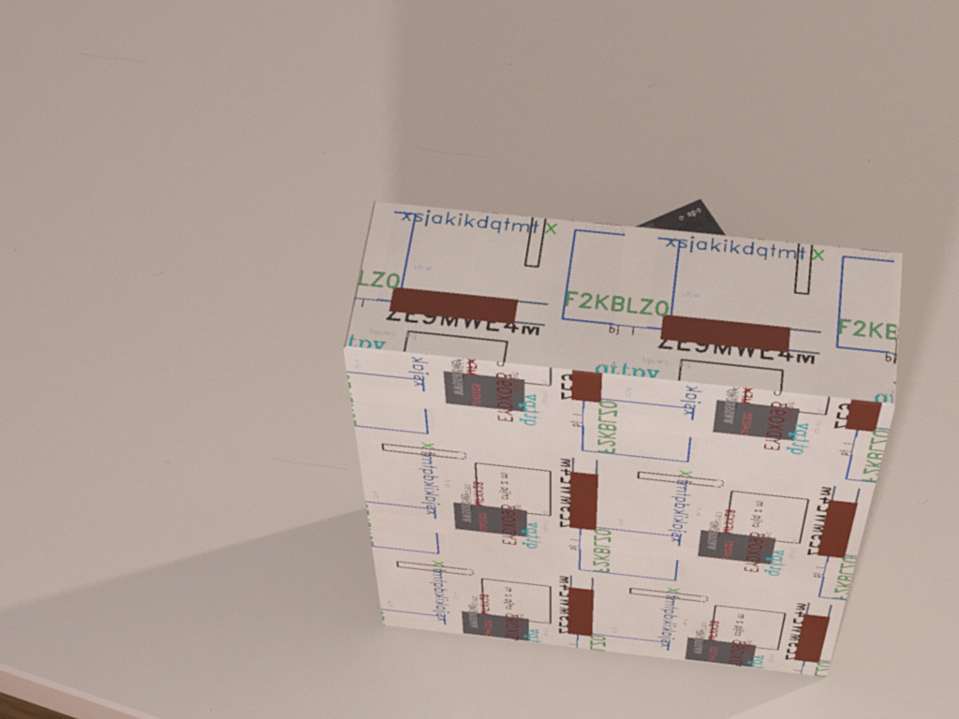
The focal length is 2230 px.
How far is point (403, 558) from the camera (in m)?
0.851
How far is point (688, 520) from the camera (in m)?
0.794
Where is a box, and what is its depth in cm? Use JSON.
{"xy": [619, 432], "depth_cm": 74.9}
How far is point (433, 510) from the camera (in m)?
0.815
